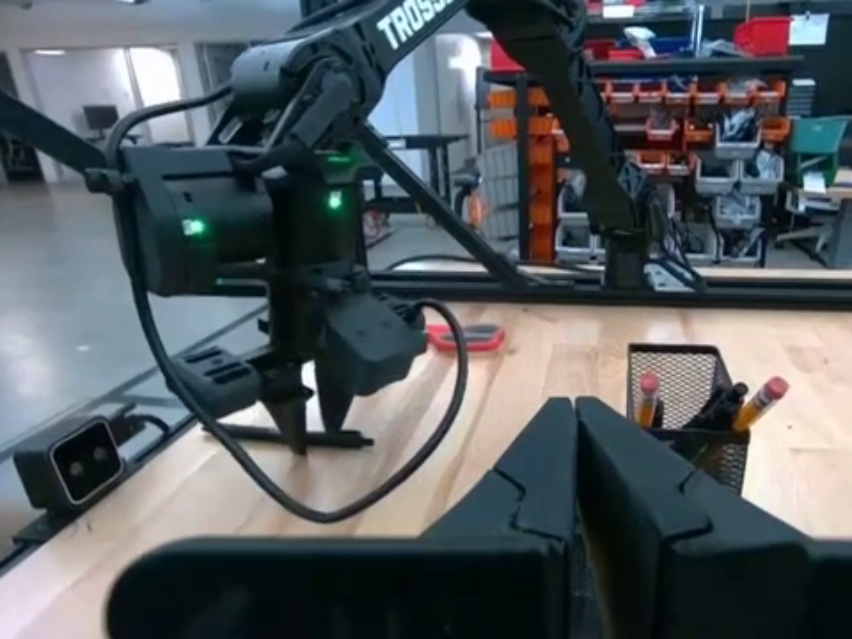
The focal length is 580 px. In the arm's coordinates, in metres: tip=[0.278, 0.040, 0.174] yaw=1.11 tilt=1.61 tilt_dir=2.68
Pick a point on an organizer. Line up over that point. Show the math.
Organizer: at (680, 384)
Spot straight below the gripper: below the picture
Offset right in the picture ≈ 0.085 m
Offset up in the picture ≈ 0.214 m
Picture right, in the arm's axes = (cos(yaw), sin(yaw)) = (cos(1.11), sin(1.11)) = (0.445, 0.896)
Picture up, in the arm's axes = (-sin(yaw), cos(yaw)) = (-0.896, 0.445)
Move = offset right × picture right + offset up × picture up = 0.085 × (0.445, 0.896) + 0.214 × (-0.896, 0.445) = (-0.154, 0.171) m
Goal = tip + move = (0.278, 0.040) + (-0.154, 0.171) = (0.124, 0.211) m
Length of the move = √((-0.154)² + 0.171²) = 0.230 m
Lined up before moving (within 0.02 m)? 0.230 ≥ 0.02, so no
